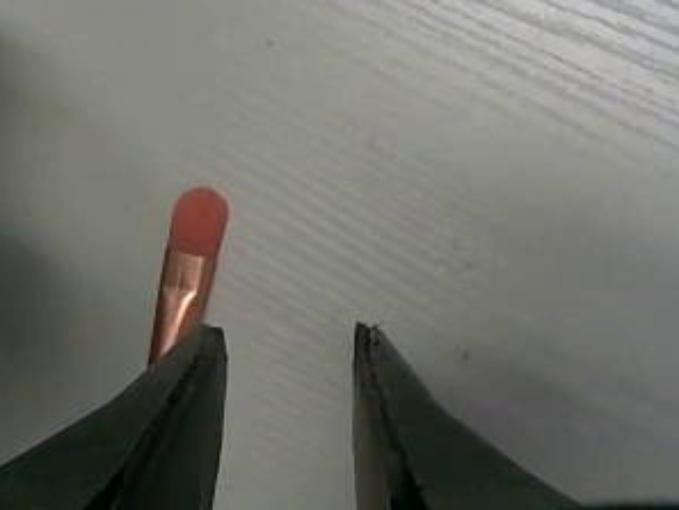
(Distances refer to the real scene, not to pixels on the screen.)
[request] For the log: distance between point <238, 250> and point <465, 19>? A rough figure will do. Tell me briefly.
[reply] My estimate is 9 centimetres.
[request] Which sits in front relative to the camera, point <83, 234> or point <465, 19>? Tell me briefly.
[reply] That's point <465, 19>.
[request] I'd like the distance from the camera to point <238, 250>. A rough figure will do. Tell me briefly.
[reply] Point <238, 250> sits about 25 centimetres away.
[request] Can you tell how far point <465, 83> is from the camera? A rough figure will do. Tell me briefly.
[reply] The camera is 23 centimetres from point <465, 83>.
[request] Measure point <465, 83> to point <602, 378>, straight line. A rough figure will do. Tell me briefly.
[reply] That's roughly 8 centimetres.
[request] I'd like the distance from the camera to point <602, 378>. A rough figure will do. Tell me briefly.
[reply] Depth: 23 centimetres.
